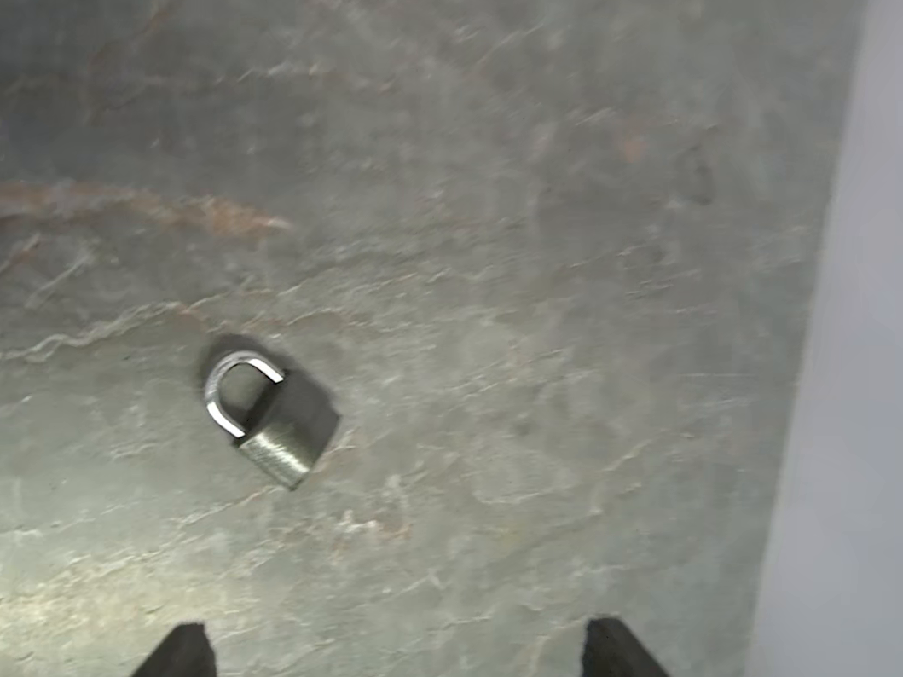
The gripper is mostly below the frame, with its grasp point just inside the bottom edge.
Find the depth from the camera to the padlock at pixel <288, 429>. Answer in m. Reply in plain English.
The picture puts the padlock at pixel <288, 429> at a depth of 0.203 metres.
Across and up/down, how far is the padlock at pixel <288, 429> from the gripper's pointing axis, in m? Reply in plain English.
In the gripper's frame, pointing the fingers straight at the padlock at pixel <288, 429> calls for a shift of 0.033 metres left and 0.032 metres down.
